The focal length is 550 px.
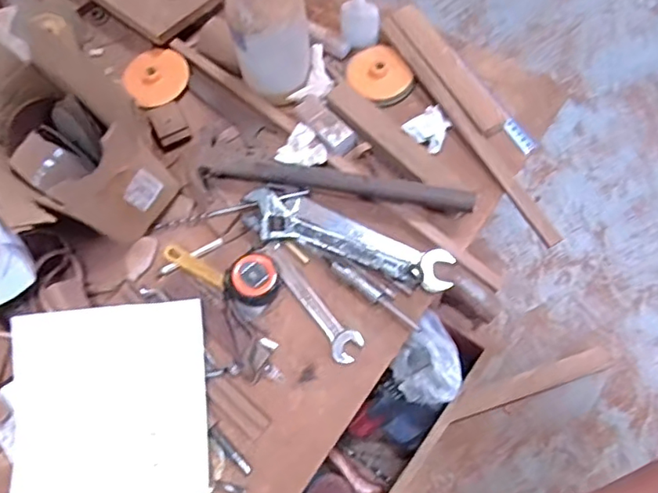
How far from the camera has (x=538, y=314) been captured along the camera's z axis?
52.80 inches

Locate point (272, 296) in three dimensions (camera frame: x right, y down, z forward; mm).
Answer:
(-68, 60, 669)

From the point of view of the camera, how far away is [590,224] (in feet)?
4.62

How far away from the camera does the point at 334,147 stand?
0.71m

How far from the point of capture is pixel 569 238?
1409 millimetres

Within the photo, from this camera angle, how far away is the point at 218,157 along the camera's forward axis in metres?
0.71

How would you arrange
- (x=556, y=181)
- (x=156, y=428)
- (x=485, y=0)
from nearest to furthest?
(x=156, y=428) < (x=556, y=181) < (x=485, y=0)

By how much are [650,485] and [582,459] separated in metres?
1.06

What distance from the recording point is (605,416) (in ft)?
4.03

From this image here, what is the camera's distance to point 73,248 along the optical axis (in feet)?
2.32

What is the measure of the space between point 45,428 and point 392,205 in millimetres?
472

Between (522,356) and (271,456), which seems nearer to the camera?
(271,456)

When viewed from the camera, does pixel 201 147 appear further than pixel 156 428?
Yes

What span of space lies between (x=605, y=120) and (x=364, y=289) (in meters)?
1.20

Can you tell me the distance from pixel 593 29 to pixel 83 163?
1.50m

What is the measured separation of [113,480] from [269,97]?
50.3 centimetres

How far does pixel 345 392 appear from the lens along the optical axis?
626 mm

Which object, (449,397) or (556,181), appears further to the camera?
(556,181)

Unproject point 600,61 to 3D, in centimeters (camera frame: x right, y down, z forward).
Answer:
(76.2, -52.0, 155.3)

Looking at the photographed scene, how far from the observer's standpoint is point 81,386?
613mm

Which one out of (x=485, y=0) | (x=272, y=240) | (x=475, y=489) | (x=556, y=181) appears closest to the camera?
(x=272, y=240)

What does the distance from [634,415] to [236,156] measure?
3.513 ft

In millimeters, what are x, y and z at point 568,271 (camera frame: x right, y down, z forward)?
(593, 61, 1370)
